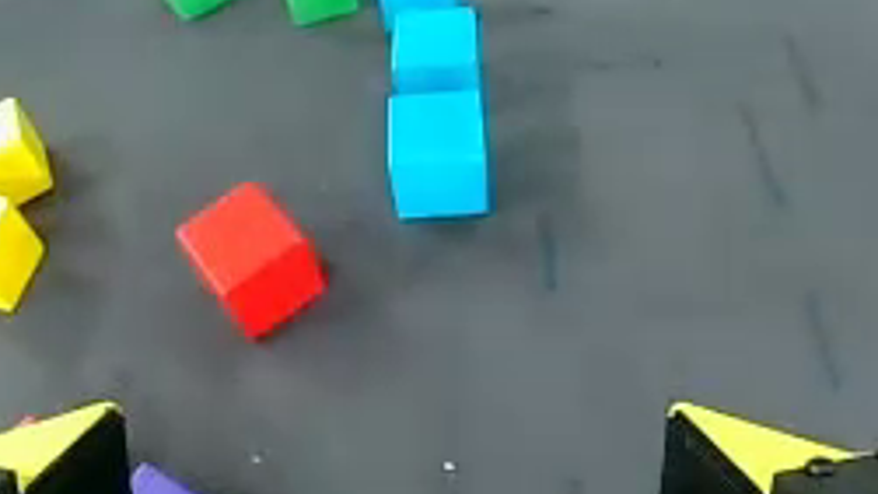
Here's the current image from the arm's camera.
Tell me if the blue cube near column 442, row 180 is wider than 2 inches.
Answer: No
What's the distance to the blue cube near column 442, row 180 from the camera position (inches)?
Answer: Approx. 9.2 inches
